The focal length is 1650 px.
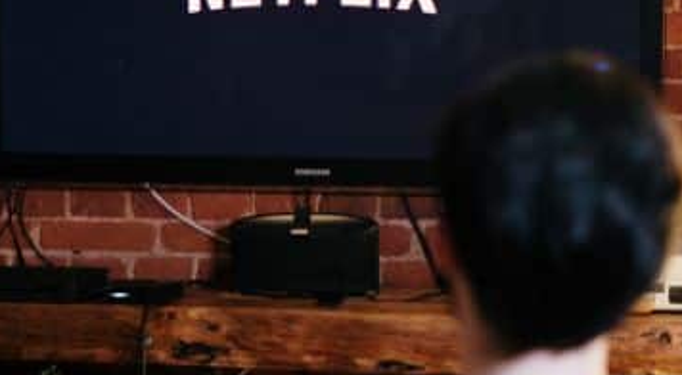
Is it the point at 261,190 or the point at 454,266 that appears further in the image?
the point at 261,190

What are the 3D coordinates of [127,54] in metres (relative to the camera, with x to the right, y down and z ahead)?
(-0.49, -0.30, 3.75)

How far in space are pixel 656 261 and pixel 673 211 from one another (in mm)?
42

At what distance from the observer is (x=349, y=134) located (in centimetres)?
372

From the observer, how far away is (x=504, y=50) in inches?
144

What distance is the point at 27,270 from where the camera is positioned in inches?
146

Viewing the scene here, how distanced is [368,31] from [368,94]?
142mm

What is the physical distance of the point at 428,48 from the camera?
3.67 metres

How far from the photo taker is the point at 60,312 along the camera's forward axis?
3549 mm

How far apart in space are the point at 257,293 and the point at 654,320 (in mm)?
852

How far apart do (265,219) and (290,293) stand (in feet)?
0.67

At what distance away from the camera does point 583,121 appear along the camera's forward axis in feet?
4.16

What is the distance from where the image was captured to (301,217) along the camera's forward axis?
3.66 metres

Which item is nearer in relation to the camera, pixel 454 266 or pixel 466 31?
pixel 454 266

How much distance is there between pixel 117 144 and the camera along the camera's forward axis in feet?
12.4

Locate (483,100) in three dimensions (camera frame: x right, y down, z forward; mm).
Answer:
(110, -67, 1283)

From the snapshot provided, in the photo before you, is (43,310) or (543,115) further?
(43,310)

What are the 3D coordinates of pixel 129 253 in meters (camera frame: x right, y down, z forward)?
(-0.50, 0.16, 3.90)

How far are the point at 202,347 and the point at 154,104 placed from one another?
597mm

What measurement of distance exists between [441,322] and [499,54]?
2.05ft

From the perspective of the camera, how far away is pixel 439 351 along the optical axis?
136 inches
